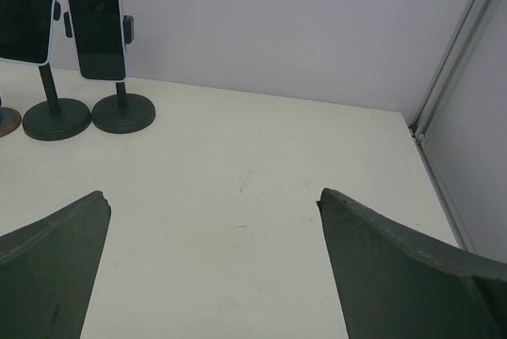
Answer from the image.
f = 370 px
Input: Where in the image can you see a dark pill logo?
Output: I can't tell, because I don't see any dark pill logo.
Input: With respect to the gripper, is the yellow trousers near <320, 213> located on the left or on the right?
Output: I don't see any yellow trousers in this image.
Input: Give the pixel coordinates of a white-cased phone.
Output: <96, 27>
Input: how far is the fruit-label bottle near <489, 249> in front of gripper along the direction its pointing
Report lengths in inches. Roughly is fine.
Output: This photo doesn't show any fruit-label bottle.
